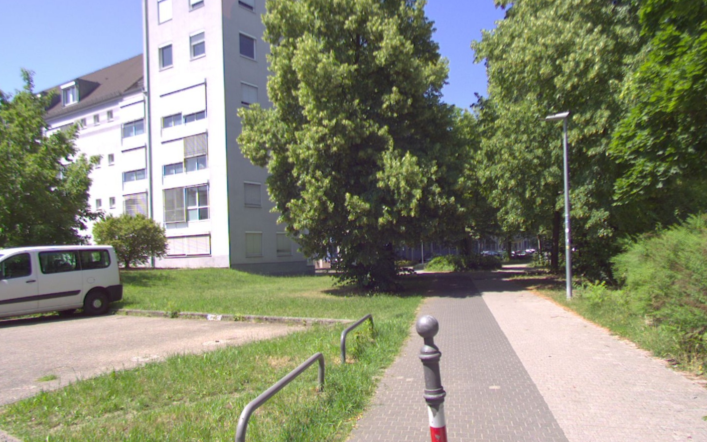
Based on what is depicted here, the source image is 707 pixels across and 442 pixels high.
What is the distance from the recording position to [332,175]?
16.0 meters

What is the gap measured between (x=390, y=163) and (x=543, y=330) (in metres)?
7.59

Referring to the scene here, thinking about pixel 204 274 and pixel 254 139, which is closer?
pixel 254 139

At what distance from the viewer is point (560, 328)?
855cm

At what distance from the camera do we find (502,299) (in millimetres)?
13372

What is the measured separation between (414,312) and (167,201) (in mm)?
26095

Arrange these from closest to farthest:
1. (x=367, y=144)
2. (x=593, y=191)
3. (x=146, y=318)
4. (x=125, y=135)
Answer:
(x=146, y=318) < (x=593, y=191) < (x=367, y=144) < (x=125, y=135)

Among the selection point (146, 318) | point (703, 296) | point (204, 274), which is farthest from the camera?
point (204, 274)

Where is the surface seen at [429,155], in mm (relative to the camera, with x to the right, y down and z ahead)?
(2459, -2050, 16171)

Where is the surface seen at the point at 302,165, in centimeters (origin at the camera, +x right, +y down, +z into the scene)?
(-158, -167, 1548)

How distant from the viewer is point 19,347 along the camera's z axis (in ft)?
27.7

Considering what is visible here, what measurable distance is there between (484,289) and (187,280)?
13611 millimetres

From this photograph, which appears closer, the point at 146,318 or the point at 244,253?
the point at 146,318

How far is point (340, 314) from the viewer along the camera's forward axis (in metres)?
10.6

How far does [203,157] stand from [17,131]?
13.9 meters

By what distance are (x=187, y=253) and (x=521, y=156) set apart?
23107 mm

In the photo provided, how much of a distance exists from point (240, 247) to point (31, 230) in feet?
41.4

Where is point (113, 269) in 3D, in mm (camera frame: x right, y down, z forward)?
(-6933, 1378, 14340)

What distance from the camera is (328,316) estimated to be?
10065 mm

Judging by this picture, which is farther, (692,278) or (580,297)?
(580,297)

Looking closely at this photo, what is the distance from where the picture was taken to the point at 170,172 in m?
33.1

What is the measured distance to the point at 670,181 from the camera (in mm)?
9087

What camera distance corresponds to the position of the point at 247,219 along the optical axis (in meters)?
31.1
